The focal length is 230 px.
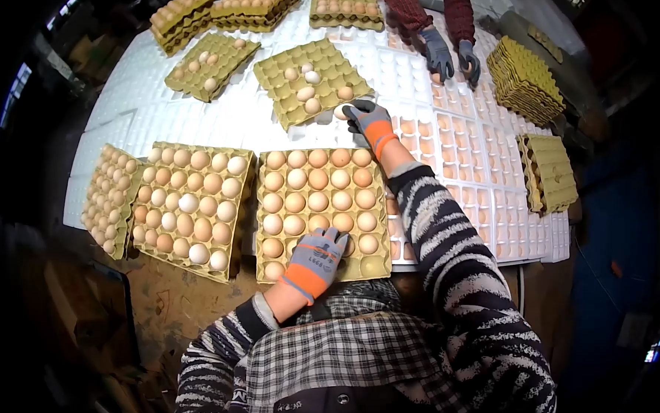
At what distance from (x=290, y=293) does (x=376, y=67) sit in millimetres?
720

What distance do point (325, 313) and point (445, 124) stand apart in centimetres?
65.9

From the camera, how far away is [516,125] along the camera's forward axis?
65.9cm

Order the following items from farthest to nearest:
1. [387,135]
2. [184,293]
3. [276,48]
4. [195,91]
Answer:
[184,293], [276,48], [195,91], [387,135]

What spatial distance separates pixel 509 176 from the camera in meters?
0.611

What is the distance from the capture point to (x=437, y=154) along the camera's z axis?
23.49 inches

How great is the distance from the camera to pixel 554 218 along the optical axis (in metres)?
0.586

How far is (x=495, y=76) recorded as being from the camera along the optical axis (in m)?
0.650

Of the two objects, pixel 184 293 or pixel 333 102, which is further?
pixel 184 293

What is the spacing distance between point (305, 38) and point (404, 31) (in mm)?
427

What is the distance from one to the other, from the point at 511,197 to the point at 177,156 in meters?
0.983

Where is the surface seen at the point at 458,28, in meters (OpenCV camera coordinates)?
(0.484, -0.689, 0.571)

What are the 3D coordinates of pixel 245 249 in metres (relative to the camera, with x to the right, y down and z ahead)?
(-0.211, 0.107, 0.537)

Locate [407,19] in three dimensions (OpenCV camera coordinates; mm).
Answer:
(244, -611, 529)

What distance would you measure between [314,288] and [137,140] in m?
0.813

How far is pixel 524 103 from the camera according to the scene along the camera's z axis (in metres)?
0.580

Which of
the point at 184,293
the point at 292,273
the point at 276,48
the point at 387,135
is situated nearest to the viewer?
the point at 292,273

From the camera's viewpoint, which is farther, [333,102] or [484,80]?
[484,80]

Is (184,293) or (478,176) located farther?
(184,293)

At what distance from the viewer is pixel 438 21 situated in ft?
2.459

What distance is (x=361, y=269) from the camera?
467mm

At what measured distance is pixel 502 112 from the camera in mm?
658

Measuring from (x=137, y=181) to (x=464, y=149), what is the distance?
3.206 feet
